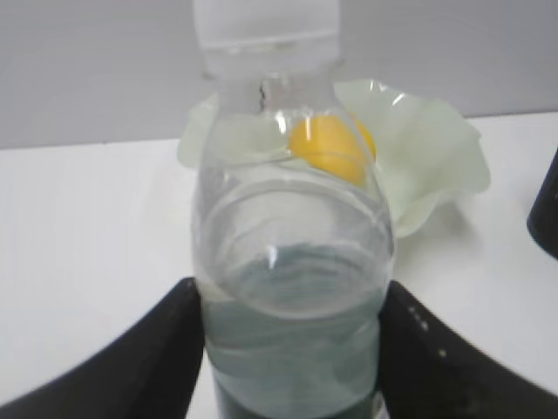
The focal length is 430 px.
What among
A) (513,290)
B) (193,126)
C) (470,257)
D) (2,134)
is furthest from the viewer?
(2,134)

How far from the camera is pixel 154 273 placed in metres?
0.255

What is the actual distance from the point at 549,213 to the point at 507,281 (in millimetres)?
56

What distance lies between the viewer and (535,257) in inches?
10.81

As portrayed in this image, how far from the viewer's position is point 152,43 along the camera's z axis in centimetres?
34.7

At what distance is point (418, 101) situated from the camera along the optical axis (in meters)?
0.342

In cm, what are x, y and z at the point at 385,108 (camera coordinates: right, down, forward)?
(8.8, -7.1, 35.6)

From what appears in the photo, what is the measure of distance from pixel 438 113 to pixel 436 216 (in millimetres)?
80

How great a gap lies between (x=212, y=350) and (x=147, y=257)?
17.5 cm

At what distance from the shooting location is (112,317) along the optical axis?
228 millimetres

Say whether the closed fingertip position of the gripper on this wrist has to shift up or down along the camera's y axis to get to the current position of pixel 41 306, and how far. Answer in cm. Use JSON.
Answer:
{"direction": "down", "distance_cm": 2.5}

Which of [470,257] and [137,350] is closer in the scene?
[137,350]

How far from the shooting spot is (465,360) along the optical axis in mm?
78

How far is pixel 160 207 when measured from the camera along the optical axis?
0.309 meters

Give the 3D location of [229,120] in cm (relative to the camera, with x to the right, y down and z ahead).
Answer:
(-3.9, -5.9, 33.9)

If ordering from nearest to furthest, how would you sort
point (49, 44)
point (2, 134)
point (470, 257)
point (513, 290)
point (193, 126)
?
point (513, 290), point (470, 257), point (193, 126), point (49, 44), point (2, 134)

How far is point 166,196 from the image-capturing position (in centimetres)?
32.0

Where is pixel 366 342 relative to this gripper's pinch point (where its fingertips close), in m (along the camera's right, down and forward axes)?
(0.017, -0.001, -0.021)

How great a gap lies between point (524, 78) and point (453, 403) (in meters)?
0.464

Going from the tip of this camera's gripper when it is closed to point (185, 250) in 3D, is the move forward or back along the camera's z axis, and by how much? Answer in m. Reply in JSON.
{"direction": "forward", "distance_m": 0.152}

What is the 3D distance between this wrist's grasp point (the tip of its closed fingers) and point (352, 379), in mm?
26

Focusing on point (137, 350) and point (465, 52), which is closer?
point (137, 350)

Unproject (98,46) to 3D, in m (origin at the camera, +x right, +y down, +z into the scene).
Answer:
(-0.142, -0.116, 0.340)

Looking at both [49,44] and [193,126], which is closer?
[193,126]

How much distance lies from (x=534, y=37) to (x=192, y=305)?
1.484ft

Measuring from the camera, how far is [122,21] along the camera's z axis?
333 mm

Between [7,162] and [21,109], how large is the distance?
45 mm
